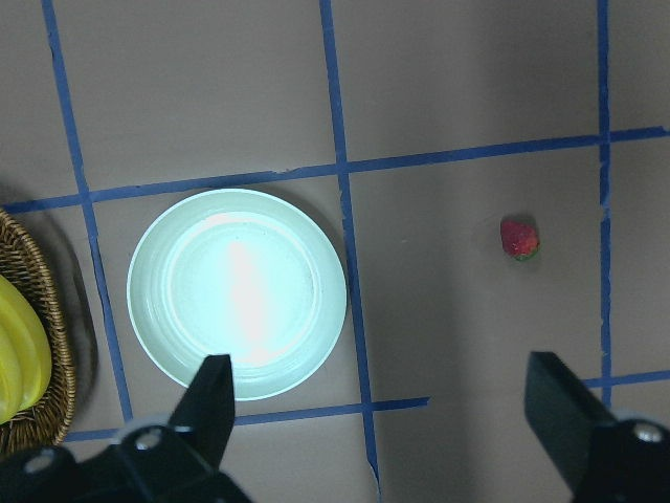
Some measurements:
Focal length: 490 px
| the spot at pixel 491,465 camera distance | 50.3 cm |
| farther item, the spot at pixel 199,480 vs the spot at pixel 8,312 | The spot at pixel 8,312 |
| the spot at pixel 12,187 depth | 44.7 cm |
